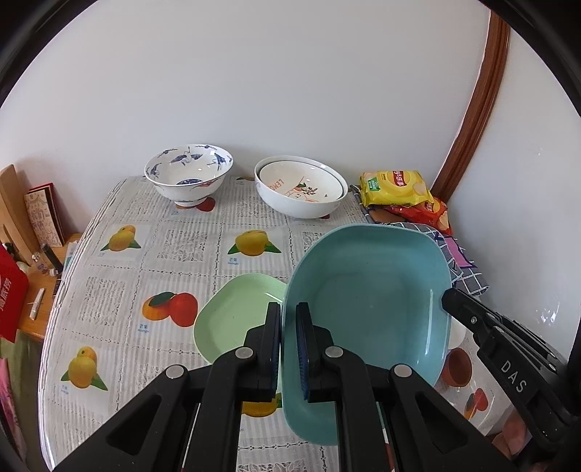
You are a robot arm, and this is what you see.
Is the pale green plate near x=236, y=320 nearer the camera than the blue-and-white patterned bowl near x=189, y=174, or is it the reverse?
the pale green plate
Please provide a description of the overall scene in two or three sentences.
A table covered with a pale cloth printed with fruit holds several bowls, a green dish and some brightly coloured packets. A large teal oval object and black gripper fingers occupy the foreground. Behind the table is a plain, light-coloured wall.
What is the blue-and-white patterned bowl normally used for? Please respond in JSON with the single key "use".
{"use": "holding or serving food"}
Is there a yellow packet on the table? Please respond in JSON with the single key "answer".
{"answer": "yes"}
